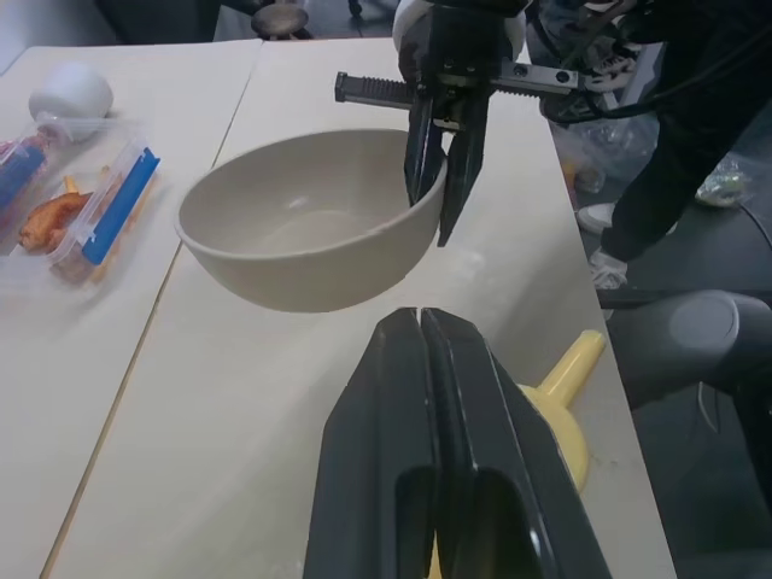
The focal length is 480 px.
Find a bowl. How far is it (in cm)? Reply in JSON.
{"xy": [304, 223], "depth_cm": 27.8}
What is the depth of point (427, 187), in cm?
22.3
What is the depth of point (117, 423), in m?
0.349
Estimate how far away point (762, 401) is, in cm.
39.1
